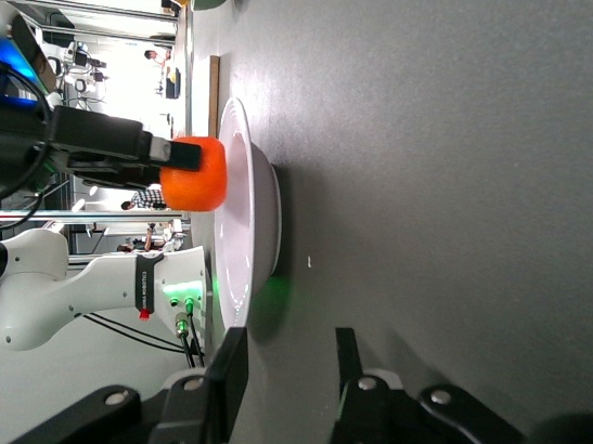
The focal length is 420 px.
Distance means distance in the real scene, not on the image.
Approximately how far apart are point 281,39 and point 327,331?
24.0 centimetres

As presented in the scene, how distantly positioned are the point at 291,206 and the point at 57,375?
2.852ft

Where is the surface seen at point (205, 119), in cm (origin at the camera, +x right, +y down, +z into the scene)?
(-18.1, -20.4, 83.3)

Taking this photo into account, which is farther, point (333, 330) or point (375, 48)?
point (333, 330)

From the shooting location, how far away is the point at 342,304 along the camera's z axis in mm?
235

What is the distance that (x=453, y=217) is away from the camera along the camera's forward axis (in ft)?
0.473

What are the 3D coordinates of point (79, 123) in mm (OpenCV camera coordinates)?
(-167, -76, 324)

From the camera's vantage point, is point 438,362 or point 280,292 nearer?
point 438,362

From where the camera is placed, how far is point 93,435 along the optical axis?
101 mm

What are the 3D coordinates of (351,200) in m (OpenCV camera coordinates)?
(0.029, -0.011, 0.221)

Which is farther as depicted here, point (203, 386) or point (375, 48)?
point (375, 48)

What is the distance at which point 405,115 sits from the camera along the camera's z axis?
0.171 meters

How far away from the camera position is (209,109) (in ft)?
2.555

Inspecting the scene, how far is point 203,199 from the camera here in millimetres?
383

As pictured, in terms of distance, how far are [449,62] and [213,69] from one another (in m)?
0.683

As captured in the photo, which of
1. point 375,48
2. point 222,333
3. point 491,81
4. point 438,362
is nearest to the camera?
point 491,81

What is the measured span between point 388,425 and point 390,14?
0.163m

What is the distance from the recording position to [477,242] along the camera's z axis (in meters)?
0.134

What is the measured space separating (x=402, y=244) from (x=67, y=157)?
0.945ft

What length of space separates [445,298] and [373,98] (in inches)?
3.94

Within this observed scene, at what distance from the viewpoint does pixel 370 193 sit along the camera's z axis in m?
0.201

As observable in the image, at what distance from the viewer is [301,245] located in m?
0.298

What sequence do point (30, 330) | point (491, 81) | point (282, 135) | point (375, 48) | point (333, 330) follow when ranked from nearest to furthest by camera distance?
point (491, 81)
point (375, 48)
point (333, 330)
point (282, 135)
point (30, 330)
